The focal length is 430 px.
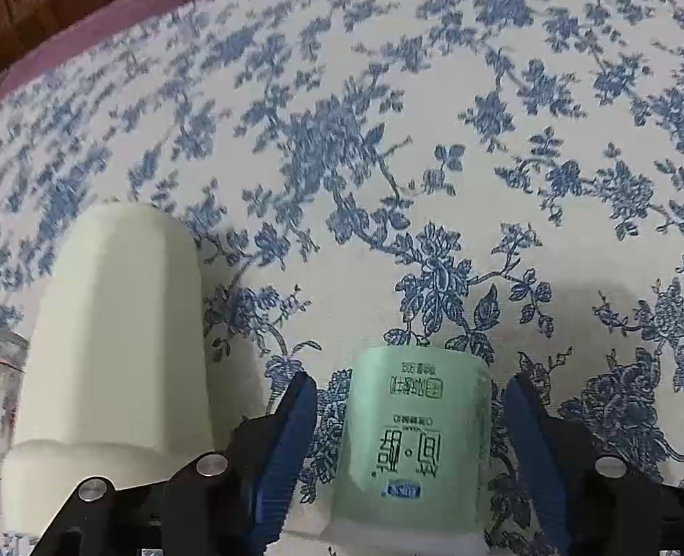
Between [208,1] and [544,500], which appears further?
[208,1]

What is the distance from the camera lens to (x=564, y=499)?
0.064 m

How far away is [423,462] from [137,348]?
97mm

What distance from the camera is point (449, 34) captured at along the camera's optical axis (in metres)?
0.263

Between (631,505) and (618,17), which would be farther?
(618,17)

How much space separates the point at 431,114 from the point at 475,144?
3.5 centimetres

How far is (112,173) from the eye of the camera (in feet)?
0.939

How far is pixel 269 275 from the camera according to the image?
0.206m

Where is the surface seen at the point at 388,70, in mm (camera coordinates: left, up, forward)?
(-27, 137, 257)

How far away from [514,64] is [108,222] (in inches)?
9.81

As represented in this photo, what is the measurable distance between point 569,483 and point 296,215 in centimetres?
18.0

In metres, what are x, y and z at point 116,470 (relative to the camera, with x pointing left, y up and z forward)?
(0.067, -0.054, 0.100)

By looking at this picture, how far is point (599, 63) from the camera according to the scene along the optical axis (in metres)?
0.221

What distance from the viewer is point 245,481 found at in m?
0.077

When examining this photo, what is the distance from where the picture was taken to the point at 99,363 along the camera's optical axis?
11.9 cm

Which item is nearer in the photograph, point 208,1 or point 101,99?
point 101,99

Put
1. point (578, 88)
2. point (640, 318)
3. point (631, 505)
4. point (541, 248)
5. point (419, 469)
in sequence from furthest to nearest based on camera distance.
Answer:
point (578, 88), point (541, 248), point (640, 318), point (419, 469), point (631, 505)

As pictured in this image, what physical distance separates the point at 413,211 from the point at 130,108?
0.285 m

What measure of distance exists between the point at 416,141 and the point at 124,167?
0.216 m

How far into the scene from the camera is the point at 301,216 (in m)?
0.216

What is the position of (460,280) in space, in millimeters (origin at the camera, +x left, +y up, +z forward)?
(-51, -1, 179)

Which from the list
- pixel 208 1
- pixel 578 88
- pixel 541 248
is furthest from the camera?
pixel 208 1

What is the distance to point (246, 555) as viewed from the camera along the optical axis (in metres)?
0.066
